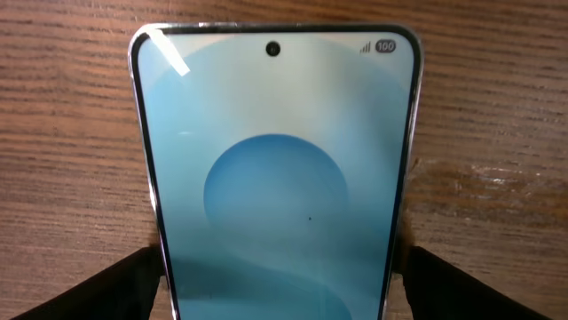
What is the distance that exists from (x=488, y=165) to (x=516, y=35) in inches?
1.41

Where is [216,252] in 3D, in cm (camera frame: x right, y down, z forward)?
(-2.1, 2.9, 8.9)

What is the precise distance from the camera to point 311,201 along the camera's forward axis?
0.274 feet

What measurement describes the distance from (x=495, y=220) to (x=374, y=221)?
4.1 cm

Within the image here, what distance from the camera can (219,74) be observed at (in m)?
0.073

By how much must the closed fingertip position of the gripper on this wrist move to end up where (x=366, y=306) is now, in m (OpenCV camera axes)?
(0.029, 0.016, 0.004)

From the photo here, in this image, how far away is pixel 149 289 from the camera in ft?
0.291

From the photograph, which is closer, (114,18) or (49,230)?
(114,18)

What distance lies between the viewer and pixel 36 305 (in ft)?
0.341

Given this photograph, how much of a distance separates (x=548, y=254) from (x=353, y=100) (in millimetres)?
87

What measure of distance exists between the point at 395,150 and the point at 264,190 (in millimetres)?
39

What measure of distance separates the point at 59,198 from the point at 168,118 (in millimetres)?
48

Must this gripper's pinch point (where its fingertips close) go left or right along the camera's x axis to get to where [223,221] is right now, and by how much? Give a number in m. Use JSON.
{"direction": "left", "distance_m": 0.017}

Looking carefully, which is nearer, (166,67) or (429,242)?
(166,67)

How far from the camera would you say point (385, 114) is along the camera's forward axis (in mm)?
78

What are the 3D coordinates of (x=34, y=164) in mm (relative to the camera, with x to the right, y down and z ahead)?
(-76, 1, 86)

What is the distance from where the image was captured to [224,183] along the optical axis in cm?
8.2

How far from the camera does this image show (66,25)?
0.073 m

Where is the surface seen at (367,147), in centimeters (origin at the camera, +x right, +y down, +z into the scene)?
(2.3, -0.4, 8.0)

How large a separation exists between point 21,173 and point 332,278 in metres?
0.102

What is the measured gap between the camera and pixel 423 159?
0.277ft

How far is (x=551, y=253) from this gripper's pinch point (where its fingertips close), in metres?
0.090

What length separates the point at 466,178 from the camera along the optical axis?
0.086m
